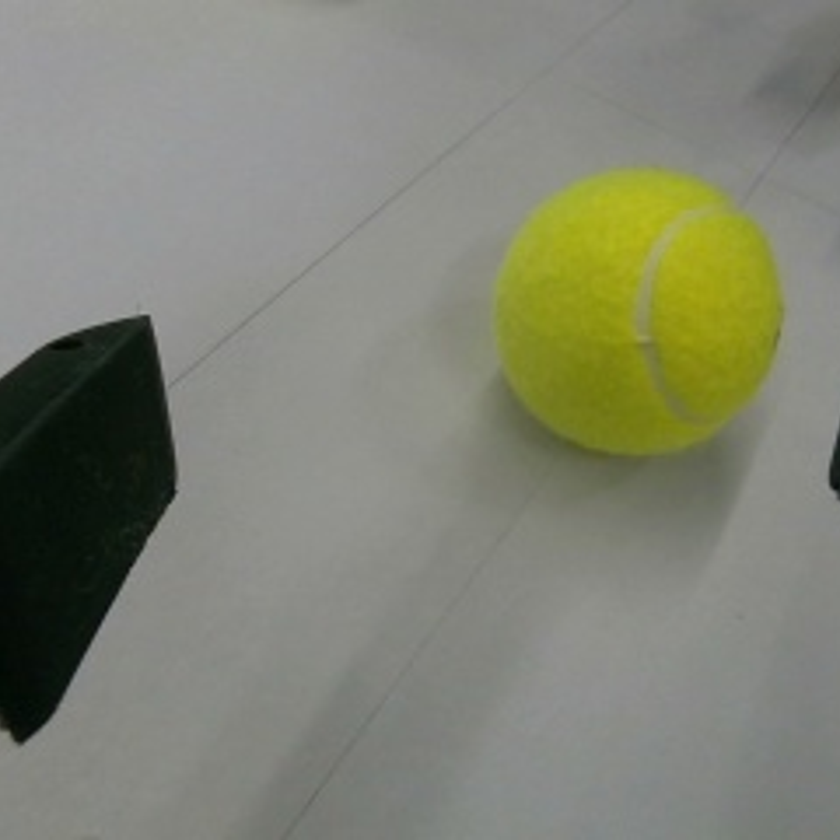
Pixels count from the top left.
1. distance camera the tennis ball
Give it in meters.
0.152 meters.
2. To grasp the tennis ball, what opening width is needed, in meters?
0.062 meters.
